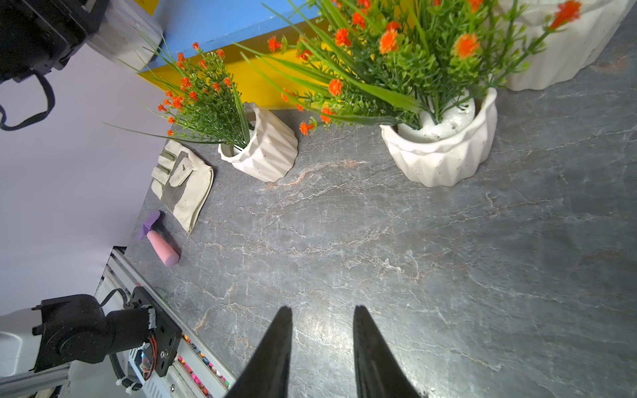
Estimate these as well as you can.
sideways move to the white pot at x=268, y=155: 71 millimeters left
